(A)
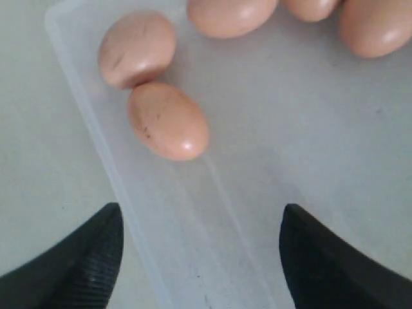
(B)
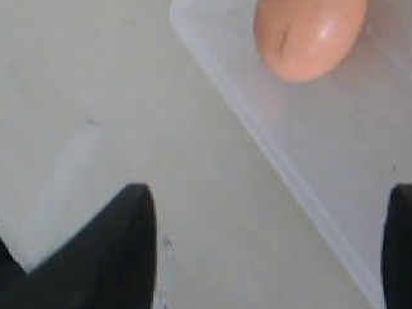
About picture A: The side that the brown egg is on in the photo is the left.
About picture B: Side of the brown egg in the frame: right.
